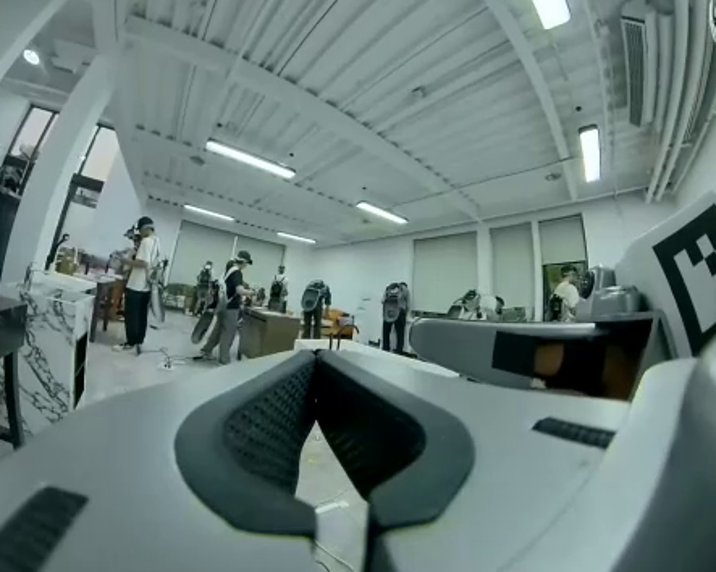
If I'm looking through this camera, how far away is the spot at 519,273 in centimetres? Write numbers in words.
four hundred thirty-eight centimetres
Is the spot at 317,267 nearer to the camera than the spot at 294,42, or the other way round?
the spot at 294,42
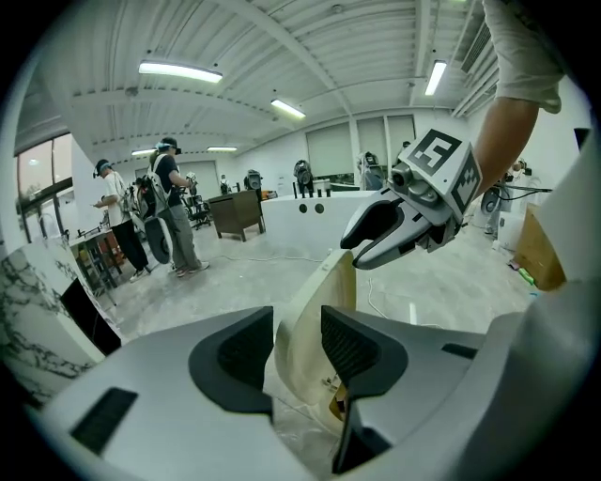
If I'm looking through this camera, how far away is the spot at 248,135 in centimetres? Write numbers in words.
four hundred fifty-three centimetres
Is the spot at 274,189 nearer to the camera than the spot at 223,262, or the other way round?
the spot at 223,262
